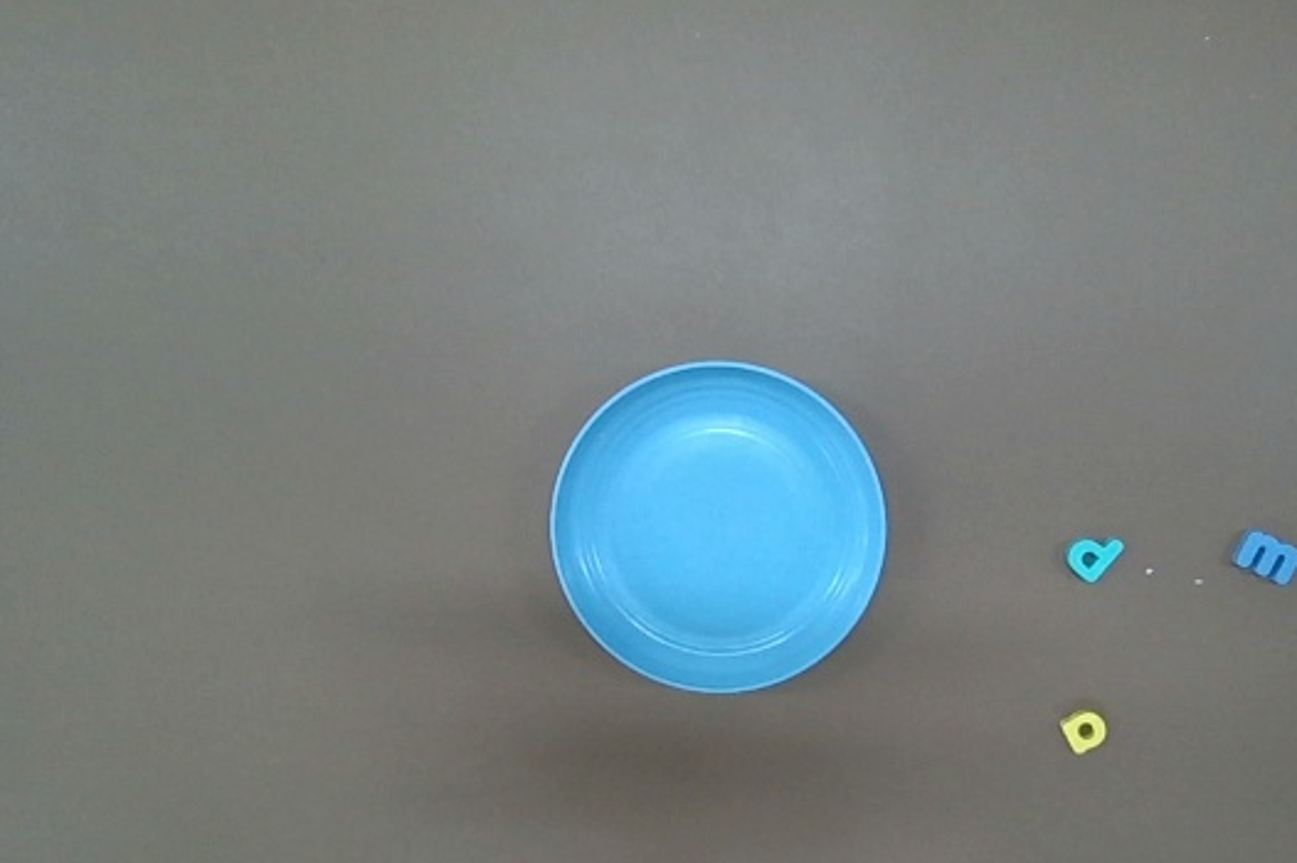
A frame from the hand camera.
Query: Estimate the blue plate's real width, not how big it looks in the image.
Result: I'd say 0.196 metres.
Query: Find the depth of the blue plate.
Result: The blue plate sits about 0.580 metres away.
